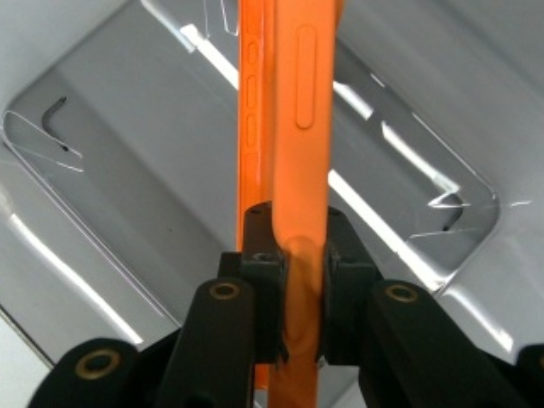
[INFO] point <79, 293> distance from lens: 177 mm
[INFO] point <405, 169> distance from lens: 197 mm
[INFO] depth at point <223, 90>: 194 mm
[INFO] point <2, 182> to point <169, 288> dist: 101 mm
